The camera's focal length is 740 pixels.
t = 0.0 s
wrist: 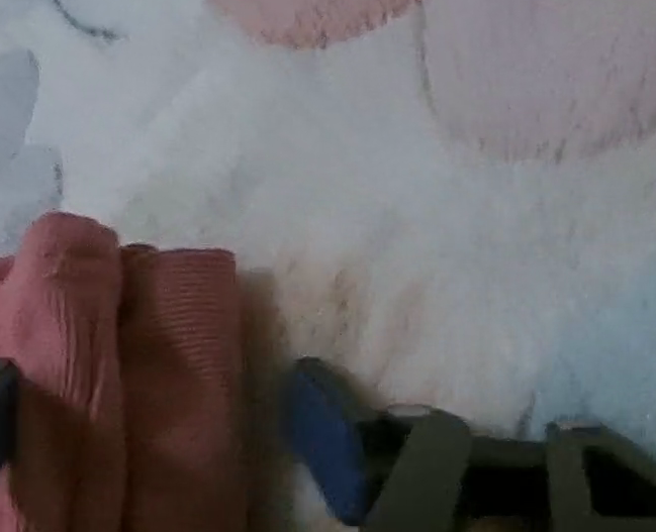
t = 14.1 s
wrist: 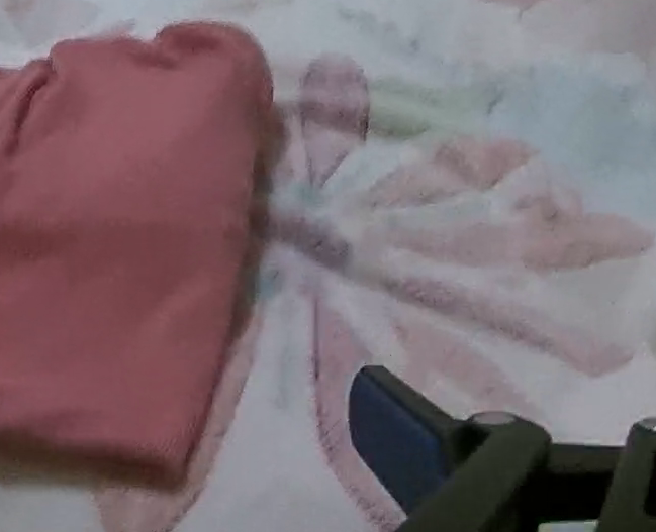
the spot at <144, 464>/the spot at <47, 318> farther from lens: The spot at <47, 318>.
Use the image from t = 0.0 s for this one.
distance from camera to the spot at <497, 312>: 13.3 cm.
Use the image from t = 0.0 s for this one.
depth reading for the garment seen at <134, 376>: 13.0 cm.
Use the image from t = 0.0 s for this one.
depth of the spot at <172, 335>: 13.4 cm.
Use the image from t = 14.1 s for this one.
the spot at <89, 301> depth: 33.0 cm.
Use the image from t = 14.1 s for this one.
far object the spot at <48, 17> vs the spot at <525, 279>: The spot at <48, 17>.
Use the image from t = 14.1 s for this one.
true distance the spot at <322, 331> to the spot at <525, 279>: 10.4 cm.
